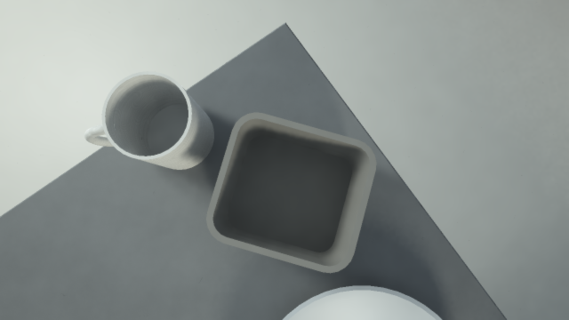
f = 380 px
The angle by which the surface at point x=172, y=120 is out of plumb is 90 degrees.
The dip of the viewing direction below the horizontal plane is 84 degrees.
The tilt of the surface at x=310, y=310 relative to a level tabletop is 34 degrees.
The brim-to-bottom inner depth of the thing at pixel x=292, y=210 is 9.4 centimeters.
